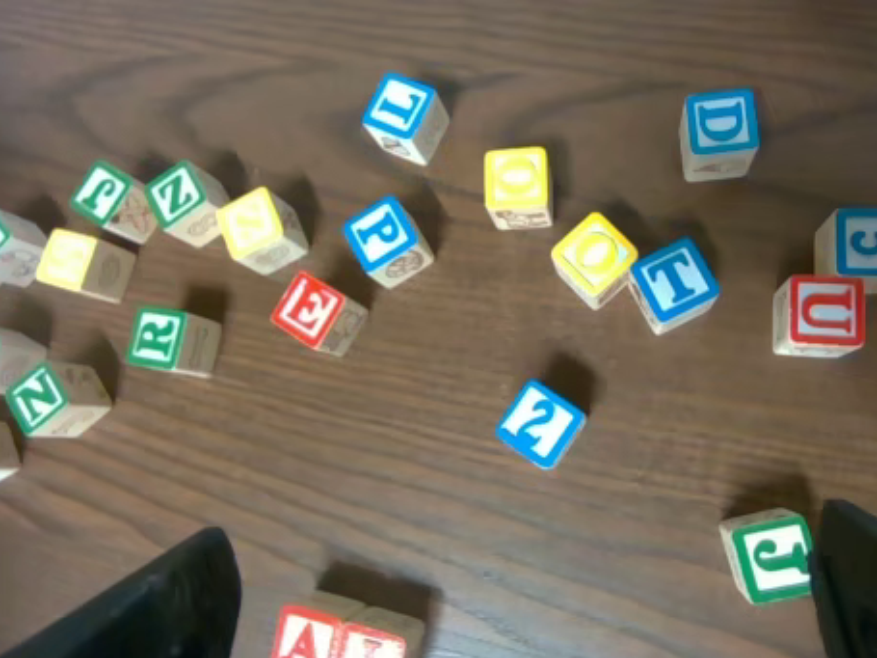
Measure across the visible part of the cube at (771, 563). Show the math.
Physical size ≈ 3.4 cm
Opposite edges: (760, 512), (779, 600)
Apparent size = sqrt((779 - 760)^2 + (600 - 512)^2) = 90 px
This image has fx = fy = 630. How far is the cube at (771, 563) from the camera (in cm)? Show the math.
Depth = focal length * physical size / apparent size = 630 * 3.4 / 90 = 23.8 cm
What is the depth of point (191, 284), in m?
0.352
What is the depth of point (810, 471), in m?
0.280
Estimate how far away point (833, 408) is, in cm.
28.3
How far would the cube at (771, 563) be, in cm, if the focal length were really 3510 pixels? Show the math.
Depth = focal length * physical size / apparent size = 3510 * 3.4 / 90 = 132.6 cm
